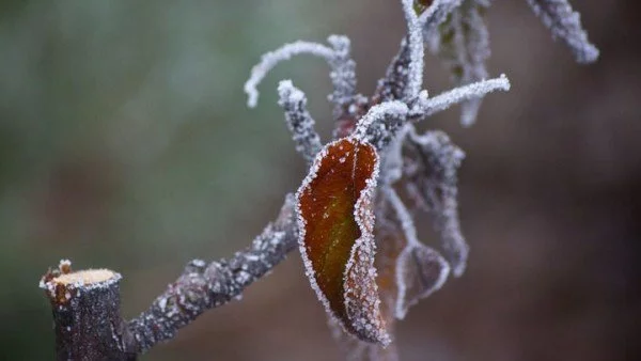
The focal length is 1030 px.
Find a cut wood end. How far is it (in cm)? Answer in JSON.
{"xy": [76, 282], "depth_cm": 19.4}
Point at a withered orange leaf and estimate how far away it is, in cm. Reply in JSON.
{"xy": [342, 235], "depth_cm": 17.7}
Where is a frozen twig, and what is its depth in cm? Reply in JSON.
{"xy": [214, 281], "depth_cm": 21.0}
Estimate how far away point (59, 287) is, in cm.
19.3
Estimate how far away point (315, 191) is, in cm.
17.8
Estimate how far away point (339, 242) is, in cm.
17.8
